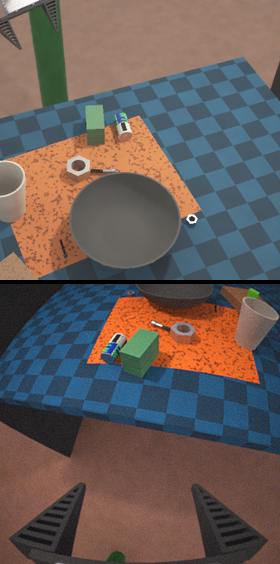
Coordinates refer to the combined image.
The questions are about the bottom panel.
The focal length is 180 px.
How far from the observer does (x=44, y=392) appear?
0.875 feet

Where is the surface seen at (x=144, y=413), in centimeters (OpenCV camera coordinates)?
(0.5, -1.4, 23.5)

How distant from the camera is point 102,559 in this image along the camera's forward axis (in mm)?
779

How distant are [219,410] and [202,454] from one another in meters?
0.809

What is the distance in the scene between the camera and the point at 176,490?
908 millimetres

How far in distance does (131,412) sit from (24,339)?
360 mm

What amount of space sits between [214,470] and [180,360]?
2.754 ft

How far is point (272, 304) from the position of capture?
13.91 inches

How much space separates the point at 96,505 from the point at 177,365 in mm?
903

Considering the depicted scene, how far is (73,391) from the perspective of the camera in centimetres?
26.0

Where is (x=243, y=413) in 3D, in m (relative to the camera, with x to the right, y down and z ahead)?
(0.149, -0.017, 0.223)

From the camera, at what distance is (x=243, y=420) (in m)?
0.219

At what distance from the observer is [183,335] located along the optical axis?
0.860 ft

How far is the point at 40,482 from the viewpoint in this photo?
977 millimetres

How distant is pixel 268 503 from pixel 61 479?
1.298 metres

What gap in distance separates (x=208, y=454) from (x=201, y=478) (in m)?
0.147

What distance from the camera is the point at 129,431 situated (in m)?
1.061

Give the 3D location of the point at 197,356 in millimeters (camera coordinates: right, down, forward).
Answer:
(94, -113, 267)
